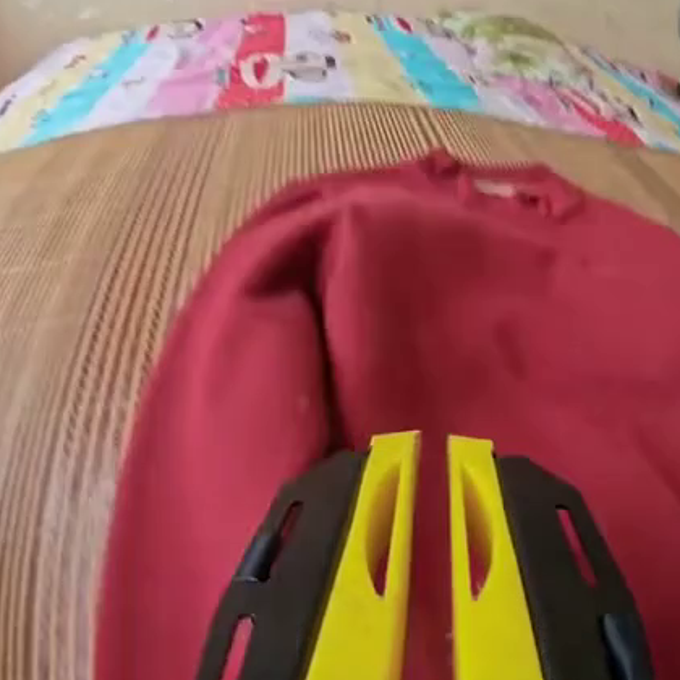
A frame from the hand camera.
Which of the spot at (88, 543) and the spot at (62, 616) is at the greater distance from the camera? The spot at (88, 543) is the farther one.
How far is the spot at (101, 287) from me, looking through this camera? I'd say 19 inches.
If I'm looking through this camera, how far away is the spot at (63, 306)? 18 inches or so.
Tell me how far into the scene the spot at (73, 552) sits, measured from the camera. Looks like 11 inches.
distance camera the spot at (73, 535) I'd estimate 11 inches.
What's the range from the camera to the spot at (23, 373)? Around 16 inches.
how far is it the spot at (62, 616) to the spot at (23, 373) Just about 10 inches.
